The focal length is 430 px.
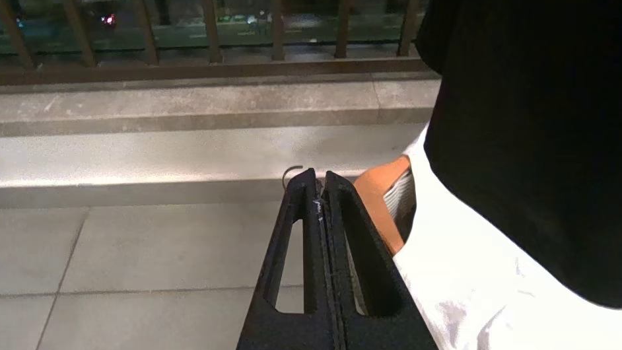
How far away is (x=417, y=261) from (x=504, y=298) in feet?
0.365

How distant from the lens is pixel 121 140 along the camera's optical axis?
0.916 meters

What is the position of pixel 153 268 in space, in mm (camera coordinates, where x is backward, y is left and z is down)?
(-921, 348, 206)

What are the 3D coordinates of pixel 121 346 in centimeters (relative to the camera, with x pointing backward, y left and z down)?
(-80.7, 37.5, 33.9)

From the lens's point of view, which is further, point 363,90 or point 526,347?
point 363,90

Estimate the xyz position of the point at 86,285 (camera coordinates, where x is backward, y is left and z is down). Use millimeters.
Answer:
(-887, 487, 239)

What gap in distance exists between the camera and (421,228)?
613 mm

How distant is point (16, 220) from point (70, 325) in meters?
0.340

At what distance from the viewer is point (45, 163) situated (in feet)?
3.124

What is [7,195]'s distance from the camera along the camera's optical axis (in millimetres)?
990

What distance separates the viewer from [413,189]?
660mm

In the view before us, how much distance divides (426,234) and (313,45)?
501 mm

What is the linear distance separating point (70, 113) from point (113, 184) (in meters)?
0.202

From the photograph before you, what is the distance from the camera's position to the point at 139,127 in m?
0.866

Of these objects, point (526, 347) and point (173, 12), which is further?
point (173, 12)

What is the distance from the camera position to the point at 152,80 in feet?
2.927

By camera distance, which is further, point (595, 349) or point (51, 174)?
point (51, 174)

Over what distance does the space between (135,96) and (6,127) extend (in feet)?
0.869

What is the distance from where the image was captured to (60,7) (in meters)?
0.811

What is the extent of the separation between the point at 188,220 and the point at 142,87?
31.8 cm

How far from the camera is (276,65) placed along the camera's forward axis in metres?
0.900
